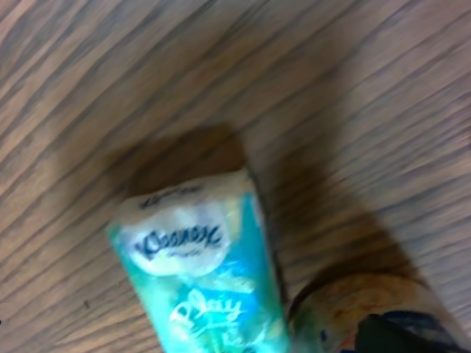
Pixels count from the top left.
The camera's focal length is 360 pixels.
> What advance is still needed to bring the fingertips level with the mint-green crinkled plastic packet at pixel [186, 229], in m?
about 0.034 metres
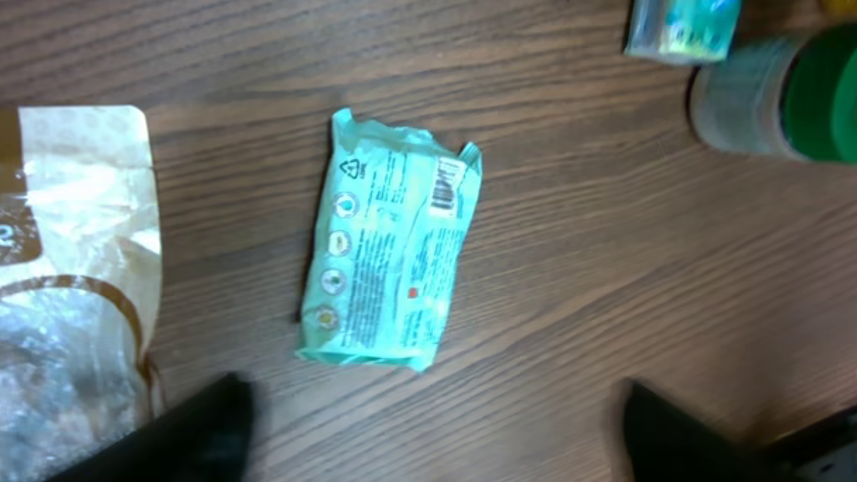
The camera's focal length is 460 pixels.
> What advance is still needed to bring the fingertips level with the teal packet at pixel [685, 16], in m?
about 0.186 metres
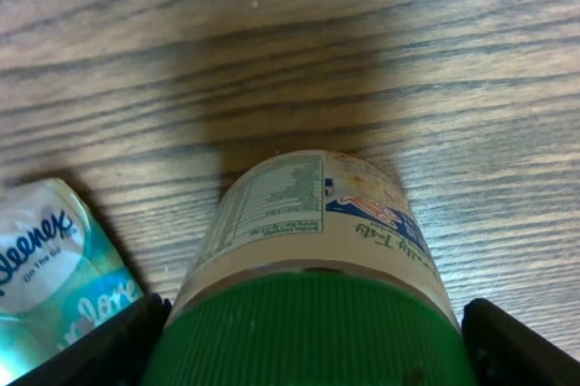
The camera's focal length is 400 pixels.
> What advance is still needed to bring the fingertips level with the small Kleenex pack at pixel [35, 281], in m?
about 0.011 metres
